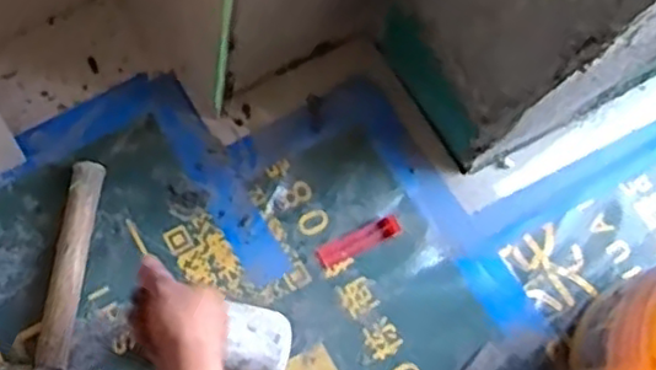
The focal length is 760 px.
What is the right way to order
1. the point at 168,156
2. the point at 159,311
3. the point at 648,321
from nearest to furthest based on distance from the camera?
the point at 159,311, the point at 648,321, the point at 168,156

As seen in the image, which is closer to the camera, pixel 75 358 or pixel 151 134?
pixel 75 358

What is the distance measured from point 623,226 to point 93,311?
0.555m

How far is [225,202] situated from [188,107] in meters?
0.115

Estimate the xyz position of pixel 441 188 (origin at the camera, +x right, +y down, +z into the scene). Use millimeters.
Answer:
(116, 4, 836)

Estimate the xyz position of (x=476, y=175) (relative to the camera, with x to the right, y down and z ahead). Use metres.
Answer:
(0.152, -0.011, 0.844)

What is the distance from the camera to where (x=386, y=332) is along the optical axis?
77.9 centimetres

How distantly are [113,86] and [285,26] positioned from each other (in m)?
0.204

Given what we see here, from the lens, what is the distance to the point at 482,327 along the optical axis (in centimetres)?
80.6

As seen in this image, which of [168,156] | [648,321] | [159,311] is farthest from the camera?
[168,156]

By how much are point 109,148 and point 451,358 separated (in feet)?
1.355

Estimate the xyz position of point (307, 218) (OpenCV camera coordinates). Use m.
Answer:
(-0.023, 0.034, 0.793)

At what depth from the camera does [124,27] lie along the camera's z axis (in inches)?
32.27

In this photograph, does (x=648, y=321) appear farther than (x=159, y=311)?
Yes

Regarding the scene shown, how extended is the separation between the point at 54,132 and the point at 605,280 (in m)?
0.588

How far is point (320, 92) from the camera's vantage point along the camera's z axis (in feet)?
2.738

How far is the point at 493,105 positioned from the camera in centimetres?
74.2

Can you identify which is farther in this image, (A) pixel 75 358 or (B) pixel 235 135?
(B) pixel 235 135

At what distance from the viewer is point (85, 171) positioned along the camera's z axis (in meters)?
0.737

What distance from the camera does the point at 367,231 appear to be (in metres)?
0.796

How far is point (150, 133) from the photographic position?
31.26 inches

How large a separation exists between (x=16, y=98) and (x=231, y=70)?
23.7 cm

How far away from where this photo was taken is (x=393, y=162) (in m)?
0.836
